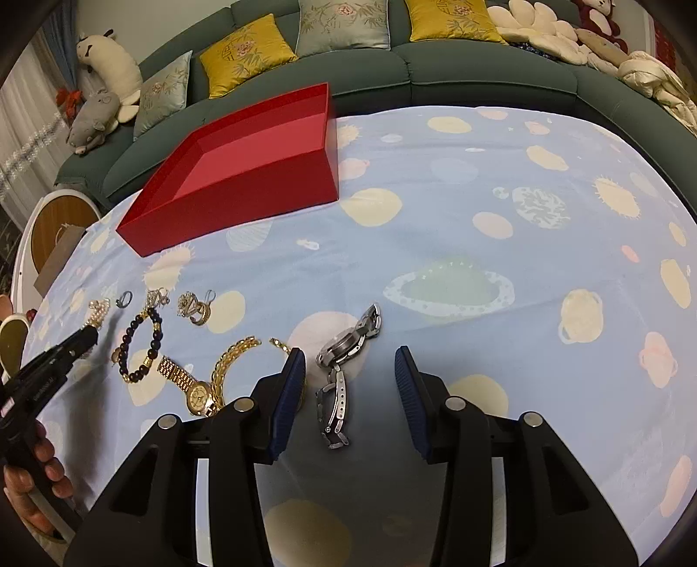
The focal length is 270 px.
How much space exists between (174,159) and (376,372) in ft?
1.26

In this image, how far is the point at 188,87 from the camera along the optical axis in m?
0.92

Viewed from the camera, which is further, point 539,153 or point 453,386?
point 539,153

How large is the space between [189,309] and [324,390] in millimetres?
127

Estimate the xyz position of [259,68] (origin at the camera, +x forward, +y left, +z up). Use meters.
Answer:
(0.815, 0.376, 0.905)

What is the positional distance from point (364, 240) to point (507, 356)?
0.375ft

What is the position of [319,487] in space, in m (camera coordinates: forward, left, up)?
(0.099, 0.014, -0.096)

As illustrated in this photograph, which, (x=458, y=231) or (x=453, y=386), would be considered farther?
(x=458, y=231)

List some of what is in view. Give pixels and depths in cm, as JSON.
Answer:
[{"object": "silver metal watch", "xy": [339, 349], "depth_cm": 13.6}]

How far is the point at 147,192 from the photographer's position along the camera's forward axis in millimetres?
251

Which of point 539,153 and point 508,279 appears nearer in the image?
point 508,279

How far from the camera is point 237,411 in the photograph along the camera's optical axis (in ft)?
0.22

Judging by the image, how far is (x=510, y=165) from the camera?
0.20 meters

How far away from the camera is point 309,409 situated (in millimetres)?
123

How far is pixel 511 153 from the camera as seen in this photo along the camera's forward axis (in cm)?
20.7

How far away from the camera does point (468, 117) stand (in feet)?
0.86

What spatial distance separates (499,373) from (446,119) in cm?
29.0

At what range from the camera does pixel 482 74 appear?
0.57 meters
